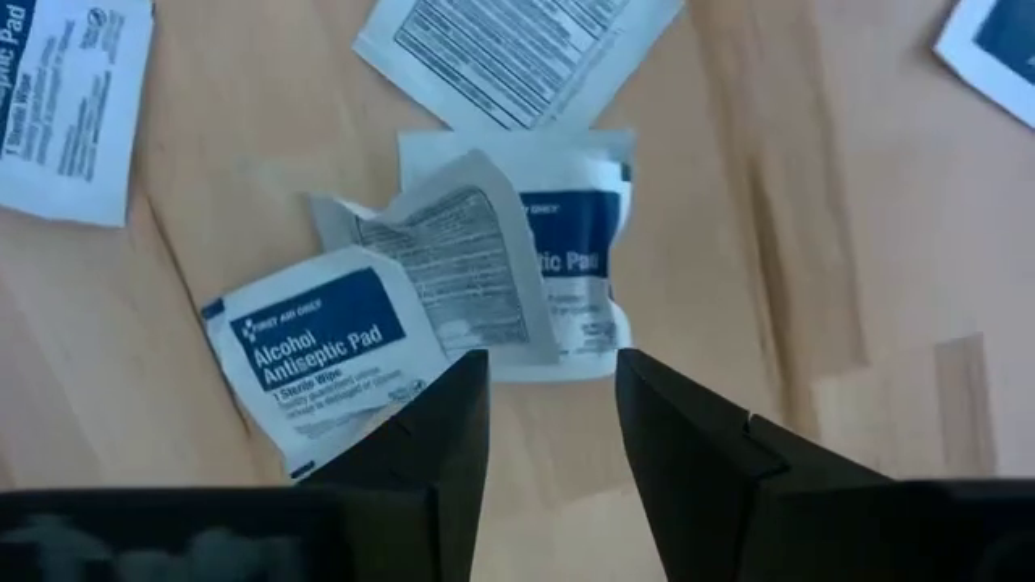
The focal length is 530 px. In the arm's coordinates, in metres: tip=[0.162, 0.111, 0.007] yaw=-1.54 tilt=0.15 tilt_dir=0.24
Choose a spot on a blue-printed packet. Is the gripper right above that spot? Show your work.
Blue-printed packet: at (321, 333)
Spot straight below the gripper: (561, 361)
Error right in the picture ≈ -0.055 m
Error up in the picture ≈ 0.005 m
Picture right, in the arm's axes = (cos(yaw), sin(yaw)) = (cos(-1.54), sin(-1.54)) = (0.031, -1.000)
Picture up, in the arm's axes = (-sin(yaw), cos(yaw)) = (1.000, 0.031)
Move = error right * picture right + error up * picture up = -0.055 * (0.031, -1.000) + 0.005 * (1.000, 0.031) = (0.003, 0.055) m
Target = tip + move = (0.162, 0.111) + (0.003, 0.055) = (0.165, 0.166) m
Length of the move = sqrt(0.003^2 + 0.055^2) = 0.055 m
Lined up (within 0.02 m)? 0.055 >= 0.02, so no
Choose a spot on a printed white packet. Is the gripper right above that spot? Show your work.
Printed white packet: at (73, 41)
Spot straight below the gripper: (561, 361)
Error right in the picture ≈ -0.103 m
Error up in the picture ≈ 0.068 m
Picture right, in the arm's axes = (cos(yaw), sin(yaw)) = (cos(-1.54), sin(-1.54)) = (0.031, -1.000)
Picture up, in the arm's axes = (-sin(yaw), cos(yaw)) = (1.000, 0.031)
Move = error right * picture right + error up * picture up = -0.103 * (0.031, -1.000) + 0.068 * (1.000, 0.031) = (0.065, 0.105) m
Target = tip + move = (0.162, 0.111) + (0.065, 0.105) = (0.227, 0.216) m
Length of the move = sqrt(0.065^2 + 0.105^2) = 0.123 m
Lined up (within 0.02 m)? 0.123 >= 0.02, so no
